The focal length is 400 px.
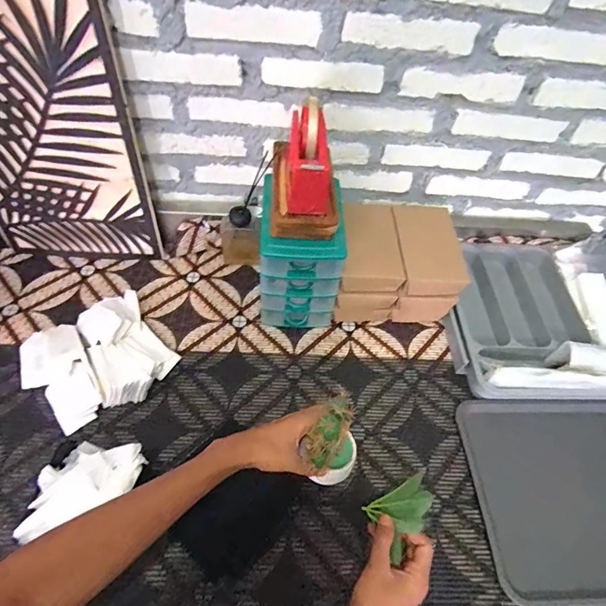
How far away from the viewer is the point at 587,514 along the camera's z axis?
2.095 ft

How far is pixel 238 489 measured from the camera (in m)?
0.594

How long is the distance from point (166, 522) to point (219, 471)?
0.235 ft

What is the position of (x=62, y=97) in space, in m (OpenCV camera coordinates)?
(-0.371, -0.316, 0.618)

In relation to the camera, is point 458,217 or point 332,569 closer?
point 332,569

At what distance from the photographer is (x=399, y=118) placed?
69.0 centimetres

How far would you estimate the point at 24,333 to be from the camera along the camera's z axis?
2.430 ft

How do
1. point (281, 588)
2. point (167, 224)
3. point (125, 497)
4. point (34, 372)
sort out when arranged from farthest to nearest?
point (167, 224) > point (34, 372) > point (281, 588) > point (125, 497)

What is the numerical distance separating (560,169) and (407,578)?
75.8cm

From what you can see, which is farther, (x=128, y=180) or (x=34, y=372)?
(x=128, y=180)

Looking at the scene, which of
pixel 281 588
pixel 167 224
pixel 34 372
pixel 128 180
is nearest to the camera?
pixel 281 588

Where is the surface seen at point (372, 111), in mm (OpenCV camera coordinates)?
(118, -324, 681)

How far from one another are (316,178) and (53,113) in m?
0.434

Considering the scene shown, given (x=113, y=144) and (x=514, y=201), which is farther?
(x=514, y=201)

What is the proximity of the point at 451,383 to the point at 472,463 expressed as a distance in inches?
5.77

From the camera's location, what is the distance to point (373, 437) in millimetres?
664

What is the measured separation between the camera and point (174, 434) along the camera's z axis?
639 millimetres

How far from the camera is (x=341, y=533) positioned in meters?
0.574

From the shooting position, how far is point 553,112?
2.253 feet

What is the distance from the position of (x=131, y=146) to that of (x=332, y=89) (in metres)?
0.347

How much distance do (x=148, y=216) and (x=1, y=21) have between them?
0.341m

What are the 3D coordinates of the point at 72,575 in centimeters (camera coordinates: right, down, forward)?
(-20.5, 24.2, 35.7)

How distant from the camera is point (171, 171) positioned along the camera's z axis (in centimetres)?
77.9
